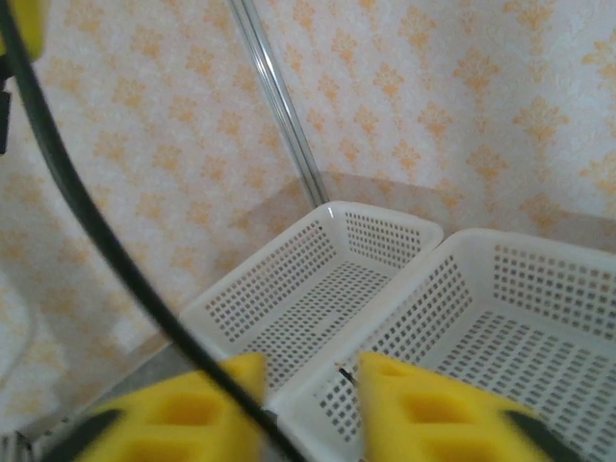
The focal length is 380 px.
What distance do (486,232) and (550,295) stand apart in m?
0.101

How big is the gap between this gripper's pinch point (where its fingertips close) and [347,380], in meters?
0.343

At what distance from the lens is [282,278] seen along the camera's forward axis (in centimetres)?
65.5

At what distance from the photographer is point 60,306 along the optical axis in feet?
2.121

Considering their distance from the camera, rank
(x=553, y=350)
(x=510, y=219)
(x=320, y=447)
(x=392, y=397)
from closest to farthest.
(x=392, y=397) < (x=320, y=447) < (x=553, y=350) < (x=510, y=219)

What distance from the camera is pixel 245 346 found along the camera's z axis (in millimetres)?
605

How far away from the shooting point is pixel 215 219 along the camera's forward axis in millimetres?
778

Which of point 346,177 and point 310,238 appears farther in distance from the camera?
point 346,177

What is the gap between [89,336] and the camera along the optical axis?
68.7cm

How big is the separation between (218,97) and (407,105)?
369 mm

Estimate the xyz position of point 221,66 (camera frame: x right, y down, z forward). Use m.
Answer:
(-0.172, -0.307, 0.715)

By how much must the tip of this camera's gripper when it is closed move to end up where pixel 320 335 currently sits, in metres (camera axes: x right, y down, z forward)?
(0.012, 0.128, 0.476)

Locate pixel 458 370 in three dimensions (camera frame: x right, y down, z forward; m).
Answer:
(0.175, 0.170, 0.446)

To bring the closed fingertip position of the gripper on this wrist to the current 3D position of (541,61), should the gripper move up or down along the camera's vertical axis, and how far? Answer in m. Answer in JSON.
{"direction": "up", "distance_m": 0.209}

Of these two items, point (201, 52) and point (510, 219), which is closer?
point (510, 219)

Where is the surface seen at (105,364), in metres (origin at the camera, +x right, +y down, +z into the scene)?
(-0.395, 0.261, 0.714)

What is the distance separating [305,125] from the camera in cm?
80.0

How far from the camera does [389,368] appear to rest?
3.19 inches

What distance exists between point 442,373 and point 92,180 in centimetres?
61.4

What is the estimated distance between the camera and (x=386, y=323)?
433mm

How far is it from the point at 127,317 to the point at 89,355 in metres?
0.093

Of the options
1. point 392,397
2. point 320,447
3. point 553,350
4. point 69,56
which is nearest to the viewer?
point 392,397

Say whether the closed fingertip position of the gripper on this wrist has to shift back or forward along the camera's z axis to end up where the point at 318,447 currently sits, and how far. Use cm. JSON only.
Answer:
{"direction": "forward", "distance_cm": 25.5}

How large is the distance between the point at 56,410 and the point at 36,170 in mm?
436

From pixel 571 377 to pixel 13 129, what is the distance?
799mm

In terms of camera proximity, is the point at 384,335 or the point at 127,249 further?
the point at 127,249

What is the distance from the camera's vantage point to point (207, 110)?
0.717 metres
